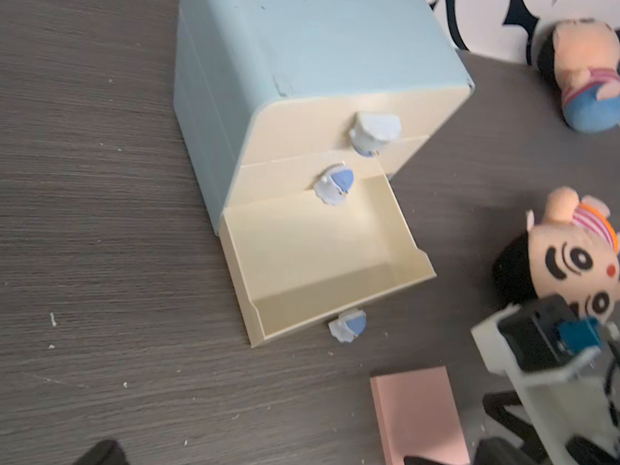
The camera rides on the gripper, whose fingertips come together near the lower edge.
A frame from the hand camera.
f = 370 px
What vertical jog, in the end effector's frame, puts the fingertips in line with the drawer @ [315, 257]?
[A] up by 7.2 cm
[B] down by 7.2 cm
[B] down by 7.2 cm
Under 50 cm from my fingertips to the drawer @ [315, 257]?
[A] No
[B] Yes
[B] Yes
